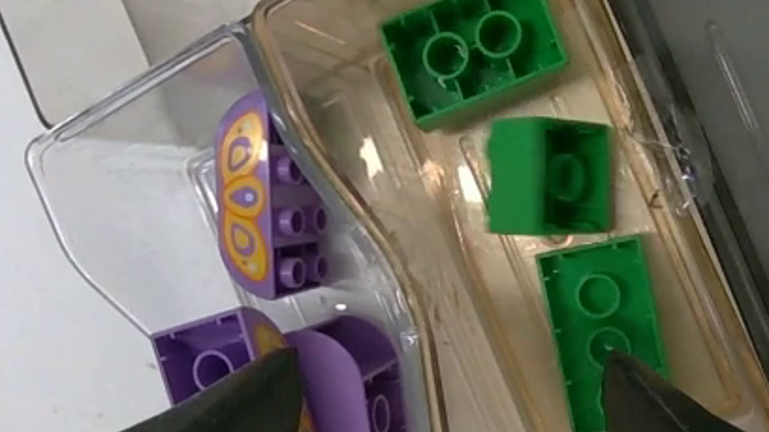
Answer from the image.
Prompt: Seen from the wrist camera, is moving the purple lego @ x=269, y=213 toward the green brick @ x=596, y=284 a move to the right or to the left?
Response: right

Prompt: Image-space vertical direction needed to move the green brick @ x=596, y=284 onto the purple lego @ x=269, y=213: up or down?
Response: up

